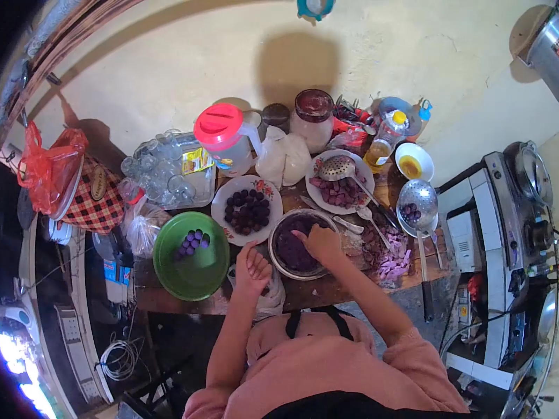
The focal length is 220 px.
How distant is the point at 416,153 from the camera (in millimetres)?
616

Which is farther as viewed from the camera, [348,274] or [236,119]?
[236,119]

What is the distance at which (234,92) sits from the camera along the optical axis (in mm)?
552

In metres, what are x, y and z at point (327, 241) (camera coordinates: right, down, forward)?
(0.106, 0.071, 0.468)

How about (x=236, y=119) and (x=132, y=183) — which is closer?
(x=236, y=119)

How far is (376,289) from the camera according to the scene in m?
0.366

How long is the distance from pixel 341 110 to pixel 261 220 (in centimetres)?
41.6

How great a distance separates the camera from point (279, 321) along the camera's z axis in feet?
1.570

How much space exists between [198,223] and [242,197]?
160mm

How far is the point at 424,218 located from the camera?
0.565 meters

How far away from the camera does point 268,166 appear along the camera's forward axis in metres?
0.597

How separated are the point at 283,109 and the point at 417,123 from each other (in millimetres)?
436

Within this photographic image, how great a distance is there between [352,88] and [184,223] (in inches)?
25.57

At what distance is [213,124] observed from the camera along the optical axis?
0.473 m

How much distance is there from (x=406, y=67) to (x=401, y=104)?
0.462 ft

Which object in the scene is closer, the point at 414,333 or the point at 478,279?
the point at 414,333

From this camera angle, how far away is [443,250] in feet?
1.874

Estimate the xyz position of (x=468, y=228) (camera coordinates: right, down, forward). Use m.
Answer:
(1.336, 0.138, 1.093)

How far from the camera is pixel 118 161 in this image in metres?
0.680

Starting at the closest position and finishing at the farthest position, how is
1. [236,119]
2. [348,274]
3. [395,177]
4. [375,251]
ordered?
[348,274]
[236,119]
[375,251]
[395,177]

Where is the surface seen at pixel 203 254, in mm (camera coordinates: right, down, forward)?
(-235, 135, 618)

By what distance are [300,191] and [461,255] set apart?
1.463 metres

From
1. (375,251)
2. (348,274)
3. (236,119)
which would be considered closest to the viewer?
(348,274)
